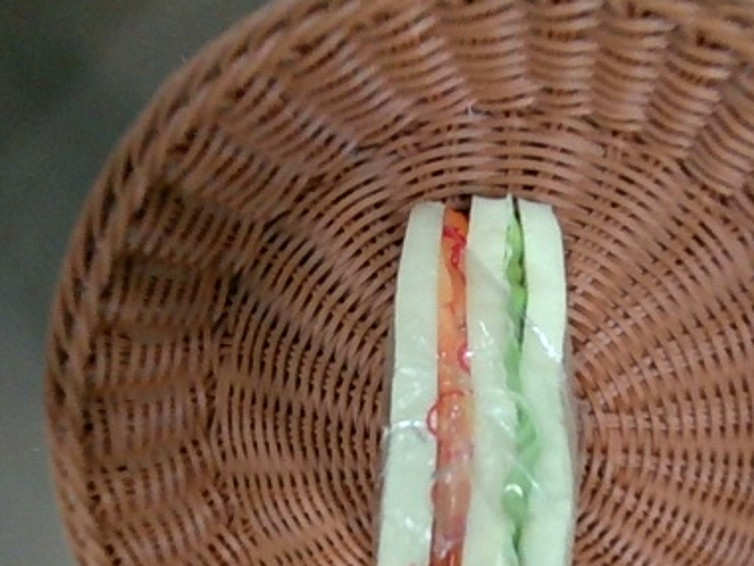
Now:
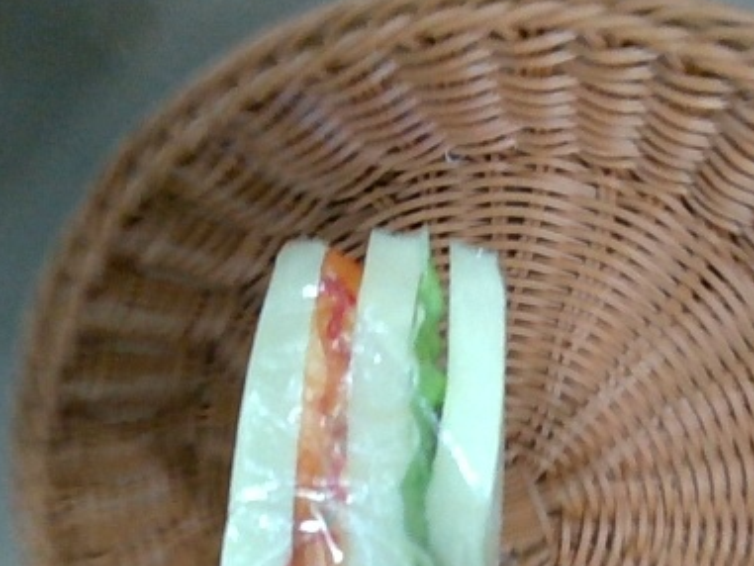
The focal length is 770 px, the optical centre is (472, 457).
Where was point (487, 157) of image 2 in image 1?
[507, 113]
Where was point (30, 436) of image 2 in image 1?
[71, 349]
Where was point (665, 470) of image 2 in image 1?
[655, 405]
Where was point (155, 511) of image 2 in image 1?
[179, 431]
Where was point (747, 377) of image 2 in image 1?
[729, 324]
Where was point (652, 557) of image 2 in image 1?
[638, 484]
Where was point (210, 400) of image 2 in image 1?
[232, 329]
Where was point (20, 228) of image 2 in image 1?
[49, 156]
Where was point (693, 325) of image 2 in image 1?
[685, 275]
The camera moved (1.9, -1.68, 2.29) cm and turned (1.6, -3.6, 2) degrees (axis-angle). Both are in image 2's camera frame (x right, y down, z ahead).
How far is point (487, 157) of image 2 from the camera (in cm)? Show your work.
Match in image 1: (507, 113)
Lens distortion: small
Without the rotation = (507, 113) rotated by (-1.6, 3.6, -2) degrees = (543, 135)
Disparity in x = 543 - 487 = 56 px
Pixels from centre = 543 - 472 = 71 px
Depth = (focal length × move right - pixels from centre × move ahead) / disparity = (770 × 1.9 - 71 × 2.29) / 56 = (1463 - 162.59) / 56 = 1300.41 / 56 = 23.2 cm
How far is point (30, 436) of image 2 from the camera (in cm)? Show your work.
Match in image 1: (71, 349)
Lens distortion: small
Without the rotation = (71, 349) rotated by (-1.6, 3.6, -2) degrees = (129, 386)
Disparity in x = 129 - 30 = 99 px
Pixels from centre = 129 - 472 = -343 px
Depth = (focal length × move right - pixels from centre × move ahead) / disparity = (770 × 1.9 - (-343) × 2.29) / 99 = (1463 - (-785.47)) / 99 = 2248.47 / 99 = 22.7 cm
